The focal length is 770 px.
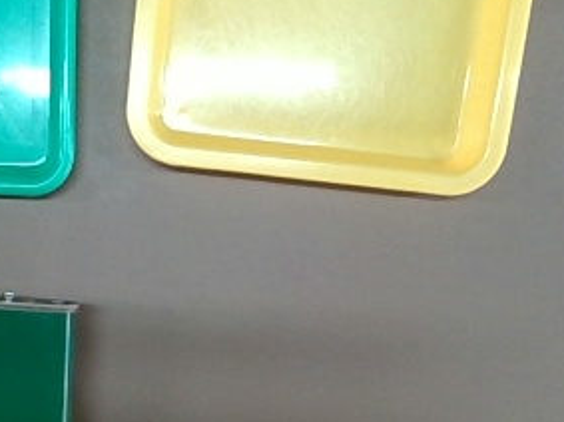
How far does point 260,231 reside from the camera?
22.54 inches

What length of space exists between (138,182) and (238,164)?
7.4 cm

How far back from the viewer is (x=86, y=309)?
557 mm

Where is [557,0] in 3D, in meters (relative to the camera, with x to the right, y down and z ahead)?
(0.190, -0.145, 0.596)

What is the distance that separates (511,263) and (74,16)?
0.362 meters

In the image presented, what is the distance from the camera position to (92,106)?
55.3 centimetres

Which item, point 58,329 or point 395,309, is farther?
point 395,309

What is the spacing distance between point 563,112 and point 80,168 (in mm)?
350

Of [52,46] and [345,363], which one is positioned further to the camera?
[345,363]

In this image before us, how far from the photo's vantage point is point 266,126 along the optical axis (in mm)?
571

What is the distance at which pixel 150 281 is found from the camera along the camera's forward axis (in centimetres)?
56.3

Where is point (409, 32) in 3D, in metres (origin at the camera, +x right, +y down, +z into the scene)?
(0.087, -0.124, 0.583)

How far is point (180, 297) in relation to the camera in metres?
0.566

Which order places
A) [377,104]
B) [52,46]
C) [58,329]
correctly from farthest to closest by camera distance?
1. [377,104]
2. [52,46]
3. [58,329]

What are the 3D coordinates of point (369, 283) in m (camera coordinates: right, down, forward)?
(0.063, 0.055, 0.585)

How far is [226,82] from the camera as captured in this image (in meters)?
0.566

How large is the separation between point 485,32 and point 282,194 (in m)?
0.180

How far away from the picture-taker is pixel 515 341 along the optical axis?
60.1cm

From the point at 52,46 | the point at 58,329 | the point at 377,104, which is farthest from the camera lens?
the point at 377,104

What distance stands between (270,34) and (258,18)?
0.014 meters

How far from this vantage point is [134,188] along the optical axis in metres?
0.559

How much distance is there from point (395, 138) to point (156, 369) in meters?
0.243

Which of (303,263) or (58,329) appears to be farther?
(303,263)
